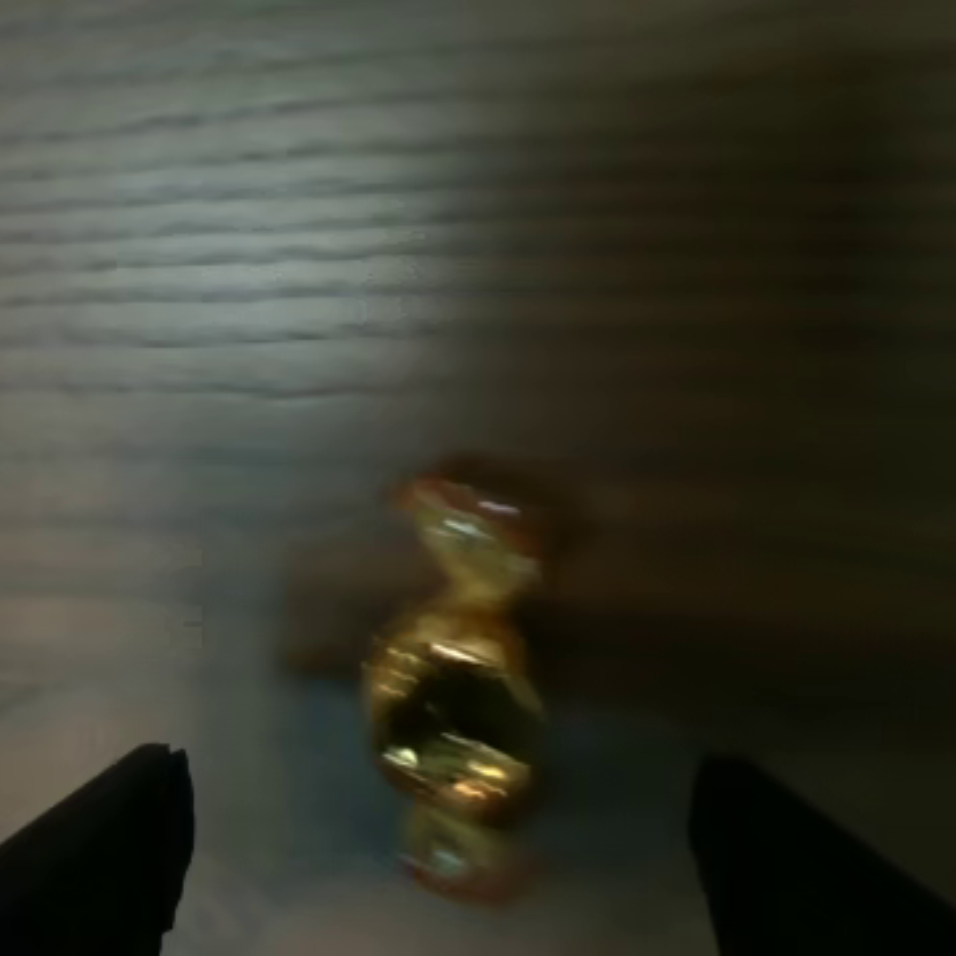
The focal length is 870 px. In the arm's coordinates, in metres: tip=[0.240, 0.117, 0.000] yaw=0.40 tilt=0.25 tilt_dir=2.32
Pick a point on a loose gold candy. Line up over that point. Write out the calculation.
Loose gold candy: at (455, 697)
Going straight down, the gripper lands at: (459, 725)
Gap right in the image ~ -0.001 m
Gap up in the image ~ 0.003 m
Image right, in the arm's axes = (cos(yaw), sin(yaw)) = (cos(0.40), sin(0.40)) = (0.921, 0.389)
Image up, in the arm's axes = (-sin(yaw), cos(yaw)) = (-0.389, 0.921)
Move = gap right * image right + gap up * image up = -0.001 * (0.921, 0.389) + 0.003 * (-0.389, 0.921) = (-0.002, 0.002) m
Target = tip + move = (0.240, 0.117) + (-0.002, 0.002) = (0.238, 0.119) m
Distance to move = sqrt((-0.002)**2 + 0.002**2) = 0.003 m
Lined up already (within 0.02 m)? 0.003 < 0.02, so yes
